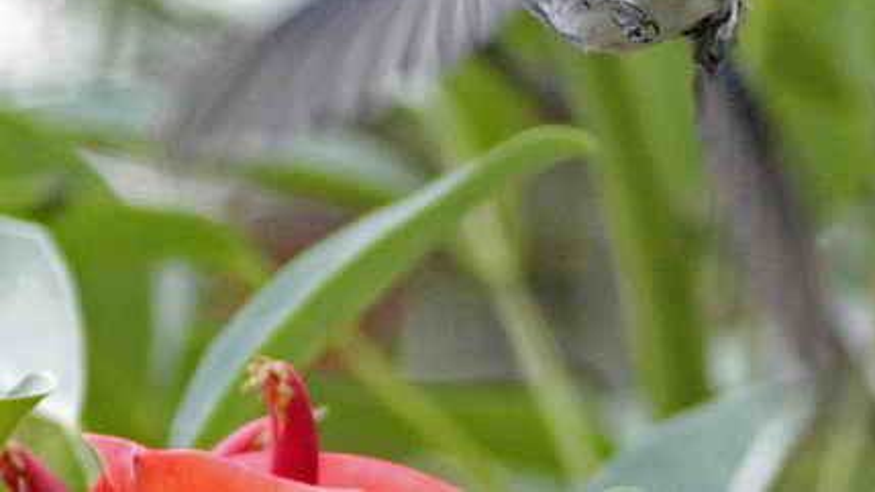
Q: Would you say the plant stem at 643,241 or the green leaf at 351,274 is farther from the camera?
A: The plant stem.
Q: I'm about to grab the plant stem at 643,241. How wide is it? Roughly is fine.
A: ~10 mm.
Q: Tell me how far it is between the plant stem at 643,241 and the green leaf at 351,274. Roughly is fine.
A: ~88 mm.
